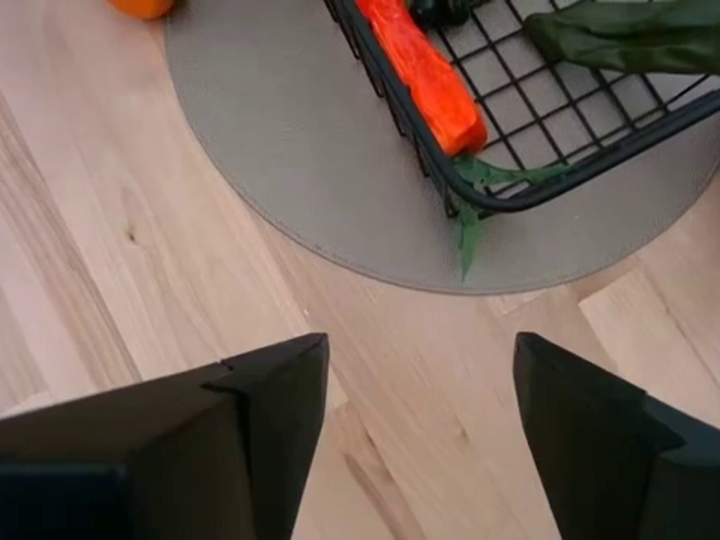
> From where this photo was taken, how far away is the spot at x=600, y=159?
17.7 cm.
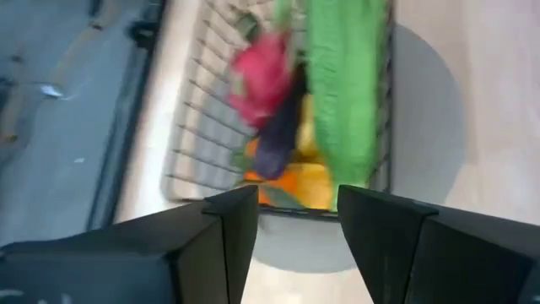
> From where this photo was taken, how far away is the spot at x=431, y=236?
5.9 cm.
